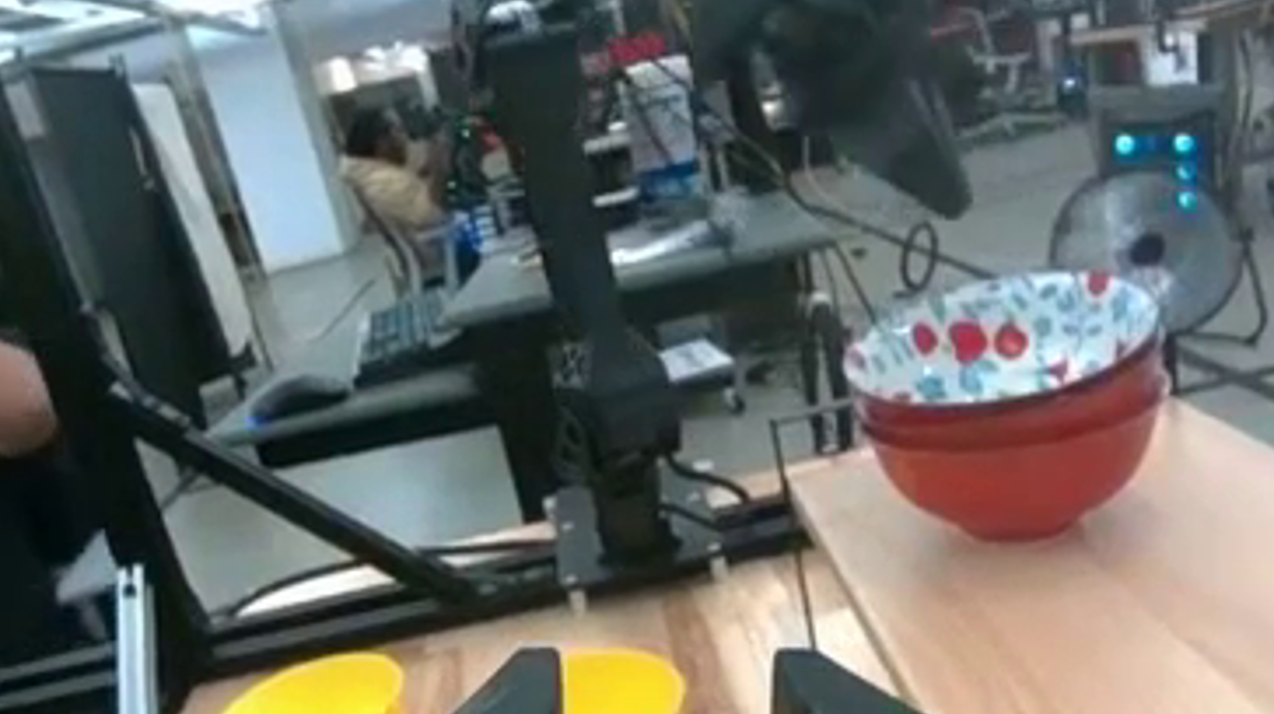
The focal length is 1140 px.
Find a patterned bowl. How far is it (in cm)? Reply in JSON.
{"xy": [999, 341], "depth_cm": 49.9}
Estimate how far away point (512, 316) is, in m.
1.294
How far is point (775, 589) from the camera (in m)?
0.804
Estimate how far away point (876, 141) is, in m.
0.461
